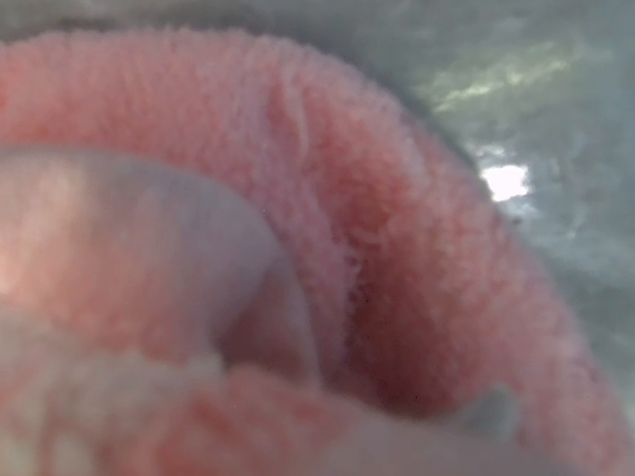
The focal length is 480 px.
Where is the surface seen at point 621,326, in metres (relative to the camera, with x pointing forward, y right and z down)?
(0.098, 0.050, 0.013)

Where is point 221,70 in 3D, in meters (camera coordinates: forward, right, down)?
(0.070, -0.015, -0.024)

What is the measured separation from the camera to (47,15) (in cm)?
7.1

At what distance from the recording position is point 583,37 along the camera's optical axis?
0.246 feet

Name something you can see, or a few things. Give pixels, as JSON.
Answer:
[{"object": "cloth", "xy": [211, 210]}]

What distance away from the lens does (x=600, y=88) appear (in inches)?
3.09

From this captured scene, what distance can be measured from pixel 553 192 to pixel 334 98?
39mm

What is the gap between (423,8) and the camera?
0.07m

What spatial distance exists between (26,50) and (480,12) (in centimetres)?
7.2

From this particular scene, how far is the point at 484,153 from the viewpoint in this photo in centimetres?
8.3

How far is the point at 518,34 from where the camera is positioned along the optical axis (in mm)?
74

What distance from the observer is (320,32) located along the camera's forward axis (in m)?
0.07

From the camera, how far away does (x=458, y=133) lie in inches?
3.21

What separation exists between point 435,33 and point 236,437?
0.06m
